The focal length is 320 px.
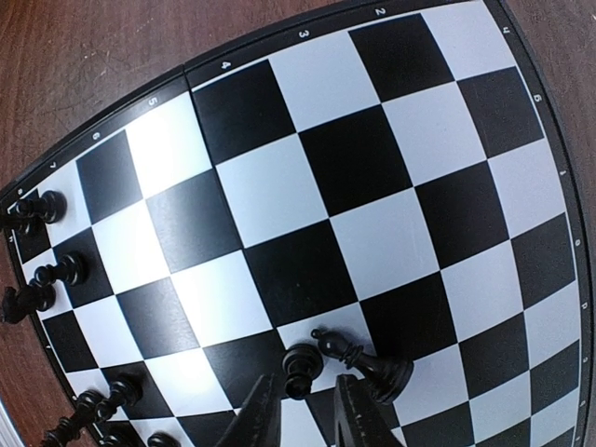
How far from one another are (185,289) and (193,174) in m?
0.04

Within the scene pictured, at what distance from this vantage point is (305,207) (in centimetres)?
10.8

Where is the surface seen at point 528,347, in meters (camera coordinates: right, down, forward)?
(0.097, 0.054, 0.104)

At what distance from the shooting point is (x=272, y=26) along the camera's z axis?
0.11 m

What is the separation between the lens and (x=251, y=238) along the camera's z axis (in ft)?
0.36

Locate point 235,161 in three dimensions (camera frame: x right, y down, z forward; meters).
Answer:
(-0.024, -0.021, 0.110)

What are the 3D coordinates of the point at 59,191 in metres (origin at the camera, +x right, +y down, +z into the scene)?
(-0.114, -0.014, 0.117)

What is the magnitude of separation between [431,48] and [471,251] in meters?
0.08

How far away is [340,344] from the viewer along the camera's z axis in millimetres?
104

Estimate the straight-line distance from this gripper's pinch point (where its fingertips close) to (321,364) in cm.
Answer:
1.7

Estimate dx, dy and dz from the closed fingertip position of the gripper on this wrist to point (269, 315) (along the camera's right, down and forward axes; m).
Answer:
(-0.014, -0.020, 0.020)

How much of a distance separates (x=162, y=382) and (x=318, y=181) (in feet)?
0.36

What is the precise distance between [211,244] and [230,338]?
0.121 ft

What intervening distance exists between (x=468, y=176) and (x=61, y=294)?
18.6 centimetres

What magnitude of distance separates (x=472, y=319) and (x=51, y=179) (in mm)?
195

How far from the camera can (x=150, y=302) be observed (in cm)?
11.6

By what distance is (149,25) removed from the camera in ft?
0.41

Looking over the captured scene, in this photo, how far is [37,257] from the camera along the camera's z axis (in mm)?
121

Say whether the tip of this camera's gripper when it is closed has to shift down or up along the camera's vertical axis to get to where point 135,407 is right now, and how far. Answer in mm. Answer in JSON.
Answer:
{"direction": "down", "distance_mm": 37}

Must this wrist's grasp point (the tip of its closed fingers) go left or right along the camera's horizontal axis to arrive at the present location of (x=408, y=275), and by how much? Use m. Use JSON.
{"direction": "right", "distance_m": 0.036}

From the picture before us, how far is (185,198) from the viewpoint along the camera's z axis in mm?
112

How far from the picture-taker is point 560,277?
4.00 inches
